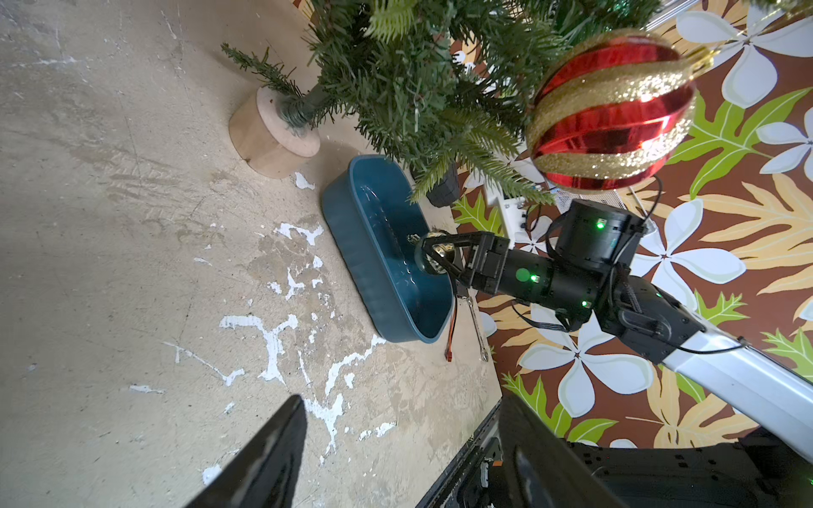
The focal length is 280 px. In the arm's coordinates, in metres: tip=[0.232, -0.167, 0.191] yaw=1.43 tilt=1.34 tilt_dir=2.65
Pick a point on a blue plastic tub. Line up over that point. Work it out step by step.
Blue plastic tub: at (371, 177)
Spot straight below the gripper: (165, 451)
Gap right in the picture ≈ 0.110 m
Gap up in the picture ≈ 0.345 m
Picture right, in the arm's axes = (cos(yaw), sin(yaw)) = (cos(1.43), sin(1.43)) = (0.140, 0.990)
Picture up, in the arm's axes = (-sin(yaw), cos(yaw)) = (-0.990, 0.140)
Move = gap right × picture right + gap up × picture up = 0.110 × (0.140, 0.990) + 0.345 × (-0.990, 0.140) = (-0.326, 0.157) m
Target = tip + move = (0.232, -0.167) + (-0.326, 0.157) = (-0.094, -0.010) m
Length of the move = √((-0.326)² + 0.157²) = 0.362 m
Lined up already (within 0.02 m)? 0.362 ≥ 0.02, so no
